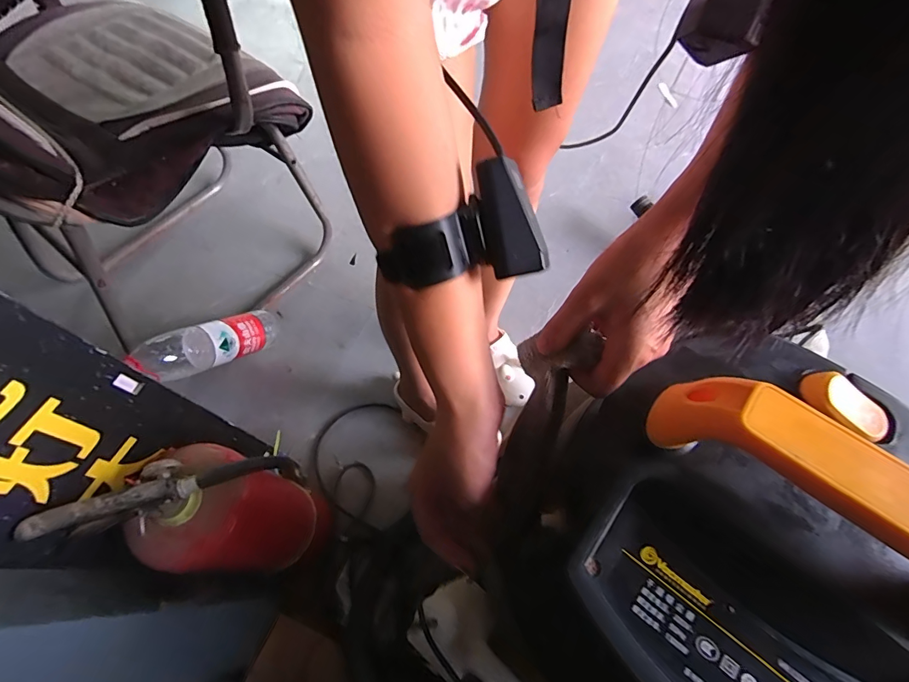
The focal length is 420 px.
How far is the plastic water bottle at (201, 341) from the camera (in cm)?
81.6
